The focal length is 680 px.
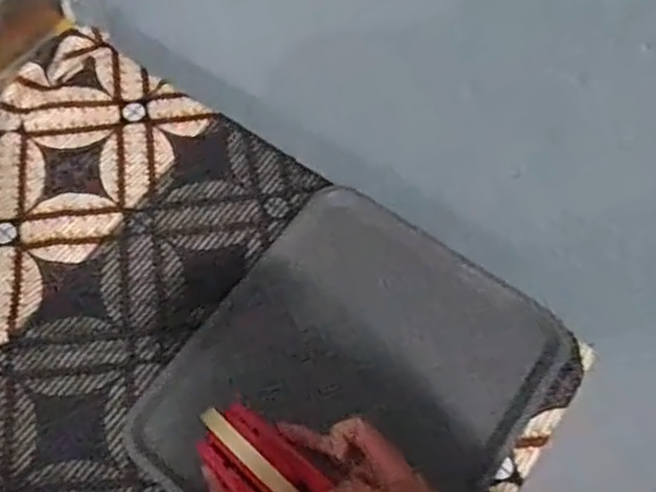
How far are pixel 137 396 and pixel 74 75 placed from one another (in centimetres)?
41.7

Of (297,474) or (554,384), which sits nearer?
(297,474)

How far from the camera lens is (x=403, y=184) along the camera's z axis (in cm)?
84.4

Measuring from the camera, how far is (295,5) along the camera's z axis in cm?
77.0

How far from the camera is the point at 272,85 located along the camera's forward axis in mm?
871

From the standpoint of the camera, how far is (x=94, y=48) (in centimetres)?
80.9

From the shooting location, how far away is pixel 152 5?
86.9cm

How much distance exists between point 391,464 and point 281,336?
174 mm

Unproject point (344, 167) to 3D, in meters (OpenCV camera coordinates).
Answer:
(0.016, -0.100, 0.888)

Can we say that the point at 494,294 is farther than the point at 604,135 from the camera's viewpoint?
Yes

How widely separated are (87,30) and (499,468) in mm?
657

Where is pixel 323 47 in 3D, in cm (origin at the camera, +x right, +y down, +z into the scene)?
(-0.9, -22.6, 78.6)

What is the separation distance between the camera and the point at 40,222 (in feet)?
2.31

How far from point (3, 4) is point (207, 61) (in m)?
0.27

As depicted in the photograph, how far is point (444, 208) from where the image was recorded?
83.3 centimetres

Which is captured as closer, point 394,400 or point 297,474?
point 297,474

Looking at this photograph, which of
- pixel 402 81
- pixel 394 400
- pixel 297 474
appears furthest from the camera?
pixel 402 81

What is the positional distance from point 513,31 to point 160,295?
40.8 centimetres

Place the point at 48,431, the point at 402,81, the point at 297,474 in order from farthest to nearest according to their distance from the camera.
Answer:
1. the point at 402,81
2. the point at 48,431
3. the point at 297,474

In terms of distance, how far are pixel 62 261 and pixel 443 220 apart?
443mm

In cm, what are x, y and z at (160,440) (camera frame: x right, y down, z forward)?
(-15.5, 17.9, 61.1)

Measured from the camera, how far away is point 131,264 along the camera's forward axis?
0.70 metres

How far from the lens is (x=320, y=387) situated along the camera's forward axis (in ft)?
2.17
